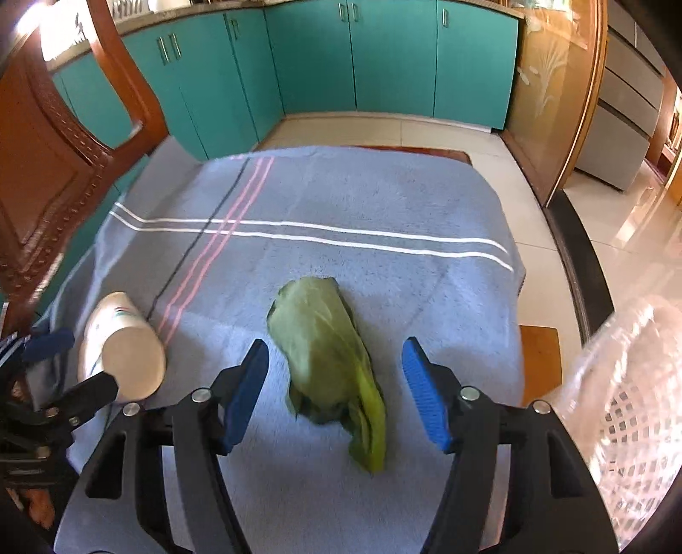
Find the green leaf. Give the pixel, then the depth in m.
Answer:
(323,354), 0.110 m

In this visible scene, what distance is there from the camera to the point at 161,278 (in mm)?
191

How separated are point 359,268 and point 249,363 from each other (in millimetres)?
100

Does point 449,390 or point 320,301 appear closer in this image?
point 449,390

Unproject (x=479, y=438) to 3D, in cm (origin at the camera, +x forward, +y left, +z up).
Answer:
(5.3, -3.8, -4.3)

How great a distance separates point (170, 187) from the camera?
27.1 cm

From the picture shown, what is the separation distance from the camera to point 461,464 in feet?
0.150

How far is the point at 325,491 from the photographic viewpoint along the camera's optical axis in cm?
9.7

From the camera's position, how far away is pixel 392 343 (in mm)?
139

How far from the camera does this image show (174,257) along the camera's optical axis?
203 mm

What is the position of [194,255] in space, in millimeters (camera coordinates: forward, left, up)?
(200, 124, 18)

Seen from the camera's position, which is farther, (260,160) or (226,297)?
(260,160)

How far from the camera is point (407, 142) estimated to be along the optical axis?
1.074 metres

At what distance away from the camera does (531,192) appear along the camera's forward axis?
0.848 metres

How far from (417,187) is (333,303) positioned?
136mm

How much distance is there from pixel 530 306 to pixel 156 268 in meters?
0.817

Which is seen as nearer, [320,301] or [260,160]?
[320,301]

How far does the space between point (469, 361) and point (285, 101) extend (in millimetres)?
1567
